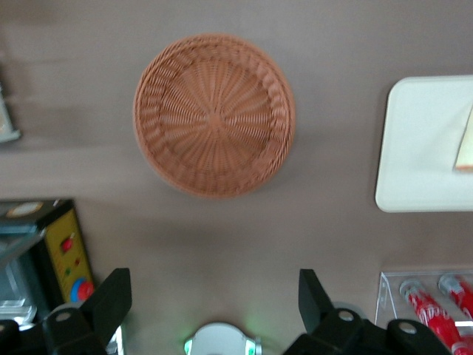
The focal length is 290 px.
Operator: I need to line up with the basket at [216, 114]. How far sideways? Roughly is fine.
Robot: Left: 3 centimetres.
Operator: How far does the arm still need to advance before the fingertips are even with the basket? Roughly is fine.
Robot: Roughly 42 centimetres.
Operator: Work out whether, in its camera frame, the gripper shifts up or down to point straight at the basket.
Robot: Up.
